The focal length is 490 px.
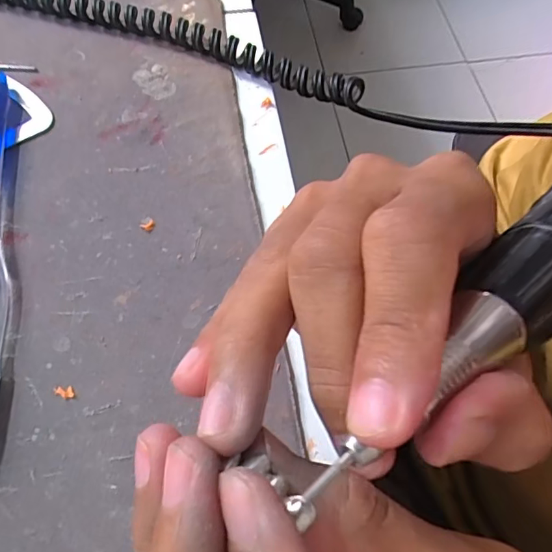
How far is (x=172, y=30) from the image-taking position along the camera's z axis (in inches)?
10.34

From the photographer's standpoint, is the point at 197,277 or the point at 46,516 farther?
the point at 197,277

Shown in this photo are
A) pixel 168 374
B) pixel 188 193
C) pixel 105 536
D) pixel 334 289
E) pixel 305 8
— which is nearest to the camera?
pixel 334 289

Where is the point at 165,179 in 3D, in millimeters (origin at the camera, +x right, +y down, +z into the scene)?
(-54, -47, 228)

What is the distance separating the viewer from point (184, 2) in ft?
0.927

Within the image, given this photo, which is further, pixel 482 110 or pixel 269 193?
pixel 482 110

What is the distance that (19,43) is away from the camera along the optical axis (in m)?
0.259

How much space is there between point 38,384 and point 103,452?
3.8 cm

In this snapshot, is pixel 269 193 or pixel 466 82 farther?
pixel 466 82

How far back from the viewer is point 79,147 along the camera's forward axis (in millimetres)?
231

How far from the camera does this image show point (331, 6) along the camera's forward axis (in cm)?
138.3

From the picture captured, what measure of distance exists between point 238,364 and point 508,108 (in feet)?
5.142

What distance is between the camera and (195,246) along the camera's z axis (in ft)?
0.705

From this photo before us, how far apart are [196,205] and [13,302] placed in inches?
3.56

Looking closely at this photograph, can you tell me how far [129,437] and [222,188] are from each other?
0.116 meters

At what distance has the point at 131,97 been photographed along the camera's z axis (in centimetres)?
24.8

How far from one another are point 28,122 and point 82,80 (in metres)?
0.039

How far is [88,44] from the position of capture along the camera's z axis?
26.1 cm

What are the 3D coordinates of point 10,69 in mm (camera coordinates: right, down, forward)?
(-145, -113, 247)

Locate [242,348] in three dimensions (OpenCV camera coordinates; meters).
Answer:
(-0.008, 0.016, 0.107)

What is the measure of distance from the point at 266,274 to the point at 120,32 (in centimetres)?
21.8

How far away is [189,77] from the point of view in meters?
0.258

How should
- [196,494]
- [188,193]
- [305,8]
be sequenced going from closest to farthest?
[196,494]
[188,193]
[305,8]
